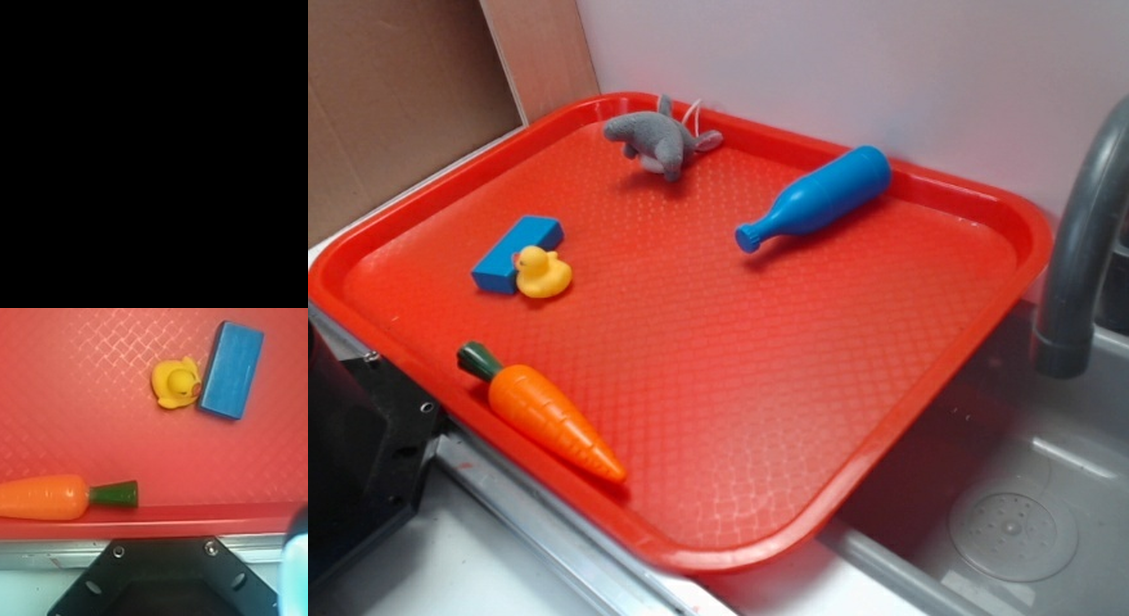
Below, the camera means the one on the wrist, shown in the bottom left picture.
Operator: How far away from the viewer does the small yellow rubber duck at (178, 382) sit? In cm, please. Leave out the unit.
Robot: 27.5
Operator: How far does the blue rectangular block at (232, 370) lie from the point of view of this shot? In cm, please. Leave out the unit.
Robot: 28.3
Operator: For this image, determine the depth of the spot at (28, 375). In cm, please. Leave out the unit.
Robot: 29.2
